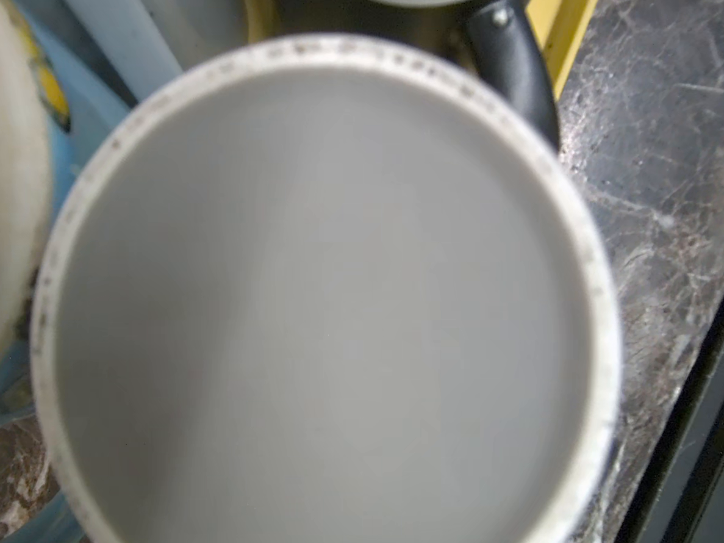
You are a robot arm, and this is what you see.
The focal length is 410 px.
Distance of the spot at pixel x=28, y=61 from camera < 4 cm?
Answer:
Nope
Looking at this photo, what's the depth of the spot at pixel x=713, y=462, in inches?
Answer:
Around 7.1 in
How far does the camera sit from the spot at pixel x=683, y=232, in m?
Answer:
Around 0.181 m
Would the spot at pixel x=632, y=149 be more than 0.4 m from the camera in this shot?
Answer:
Nope
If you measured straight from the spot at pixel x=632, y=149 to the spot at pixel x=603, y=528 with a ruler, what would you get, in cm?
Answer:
Around 14.0 cm
